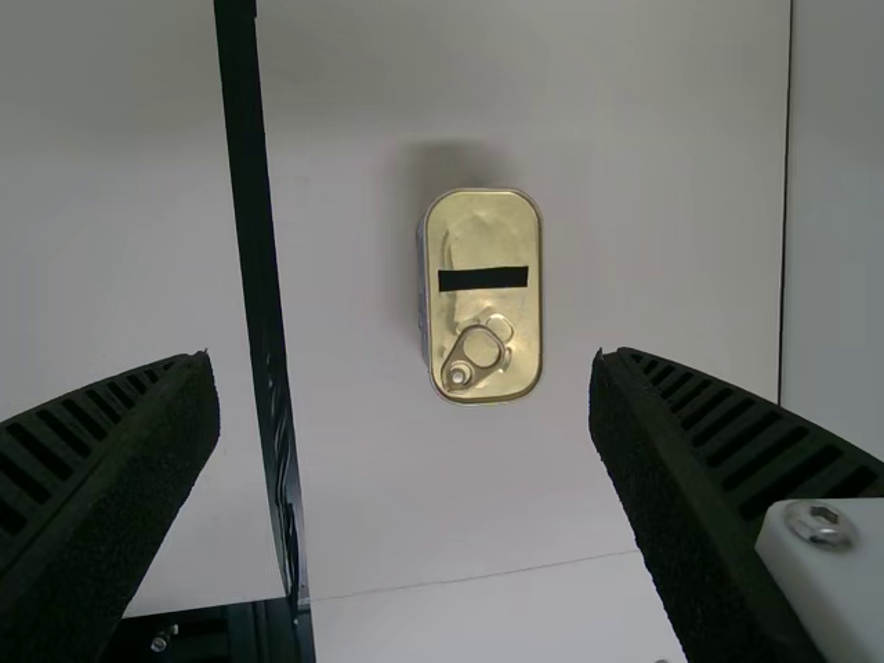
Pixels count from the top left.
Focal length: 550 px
depth at the SPAM tin (cm) = 25.3
the SPAM tin maximum length (cm) = 10.0
object width the SPAM tin (cm) = 5.8
